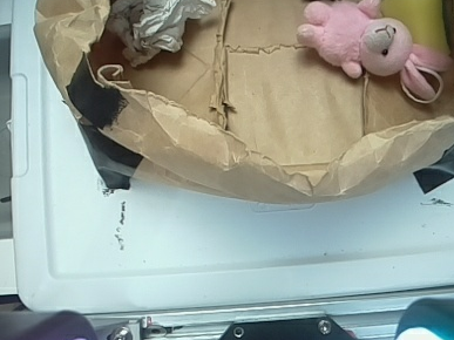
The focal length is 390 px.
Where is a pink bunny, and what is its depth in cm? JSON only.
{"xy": [356, 40], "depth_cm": 25.9}
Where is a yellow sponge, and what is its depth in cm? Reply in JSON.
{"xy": [415, 6], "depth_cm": 25.7}
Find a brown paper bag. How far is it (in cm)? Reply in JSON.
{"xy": [244, 116], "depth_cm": 29.3}
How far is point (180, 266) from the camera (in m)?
0.289
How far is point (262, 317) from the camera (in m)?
0.283
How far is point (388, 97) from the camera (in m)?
0.283
